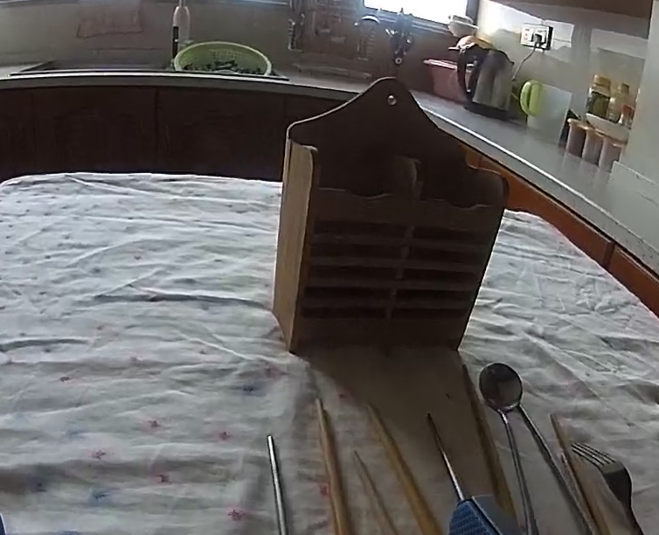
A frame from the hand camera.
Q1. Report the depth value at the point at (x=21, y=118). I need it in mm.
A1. Estimated at 1297 mm.

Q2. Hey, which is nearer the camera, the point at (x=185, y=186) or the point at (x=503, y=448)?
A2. The point at (x=503, y=448) is closer to the camera.

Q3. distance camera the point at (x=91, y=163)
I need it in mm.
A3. Close to 1416 mm.

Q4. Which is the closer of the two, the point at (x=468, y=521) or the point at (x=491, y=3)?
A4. The point at (x=468, y=521) sits closer.

